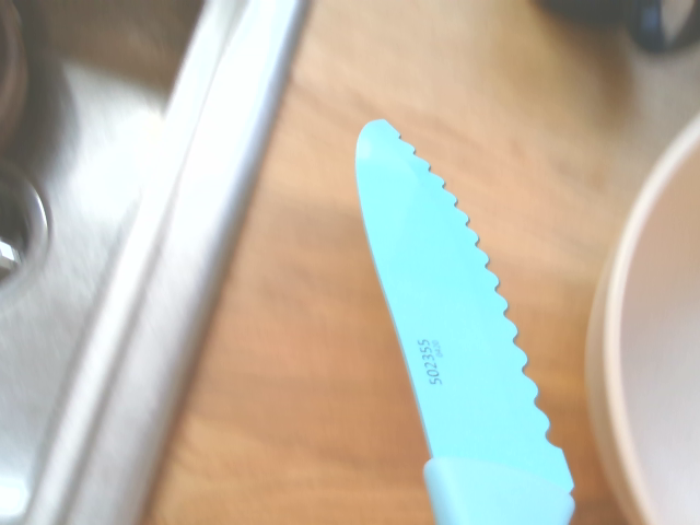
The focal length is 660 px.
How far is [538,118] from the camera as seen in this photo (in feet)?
1.011

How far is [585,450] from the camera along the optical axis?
0.912ft

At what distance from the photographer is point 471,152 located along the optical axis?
304mm

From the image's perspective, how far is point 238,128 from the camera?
0.942 ft

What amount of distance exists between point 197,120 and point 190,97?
12mm

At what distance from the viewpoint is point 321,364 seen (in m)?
0.281

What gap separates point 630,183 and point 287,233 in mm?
157

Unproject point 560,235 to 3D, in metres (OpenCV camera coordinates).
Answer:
(0.094, -0.013, 0.297)

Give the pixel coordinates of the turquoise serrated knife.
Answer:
(448, 305)

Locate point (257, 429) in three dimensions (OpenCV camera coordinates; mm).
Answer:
(-38, 68, 275)

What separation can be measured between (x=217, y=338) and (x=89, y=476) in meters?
0.071

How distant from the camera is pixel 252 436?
0.275 m

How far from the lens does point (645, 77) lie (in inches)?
12.33

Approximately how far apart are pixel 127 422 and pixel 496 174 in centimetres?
18.9

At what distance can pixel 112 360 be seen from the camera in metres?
0.263
